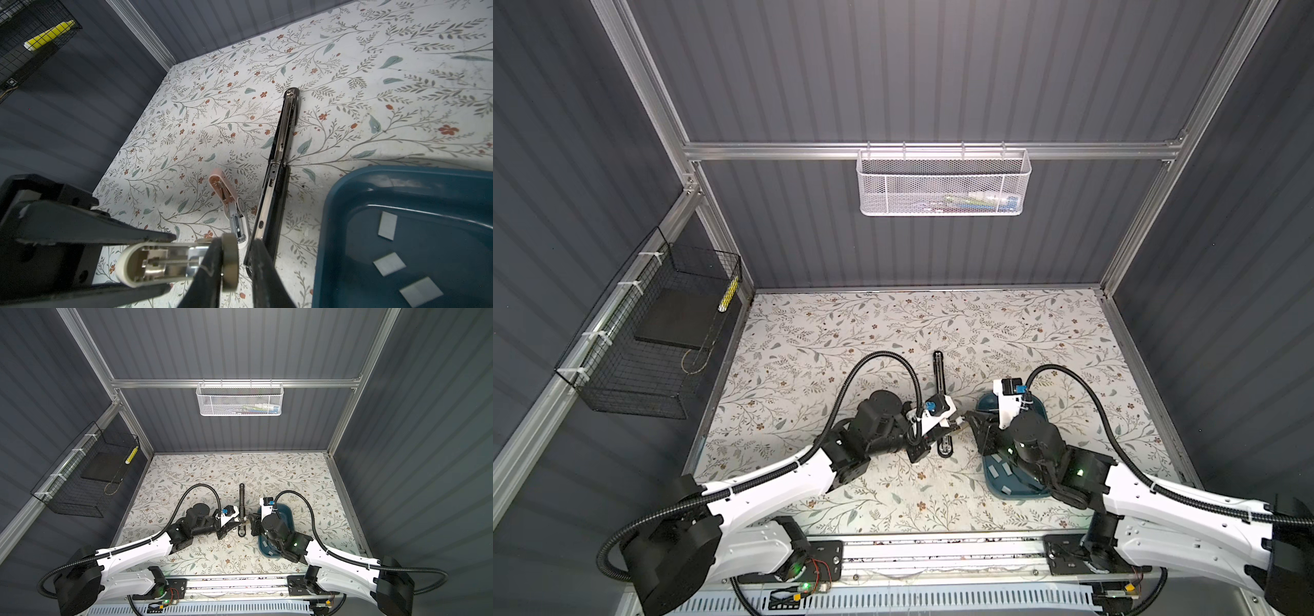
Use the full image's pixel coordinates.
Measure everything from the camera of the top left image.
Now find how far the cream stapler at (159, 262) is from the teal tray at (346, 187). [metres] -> 0.173
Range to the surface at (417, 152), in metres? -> 0.206
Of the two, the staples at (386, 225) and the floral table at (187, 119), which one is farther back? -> floral table
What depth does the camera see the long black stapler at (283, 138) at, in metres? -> 0.275
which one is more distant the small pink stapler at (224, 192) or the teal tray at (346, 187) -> small pink stapler
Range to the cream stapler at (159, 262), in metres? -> 0.101
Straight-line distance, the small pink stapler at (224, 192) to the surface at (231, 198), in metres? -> 0.017
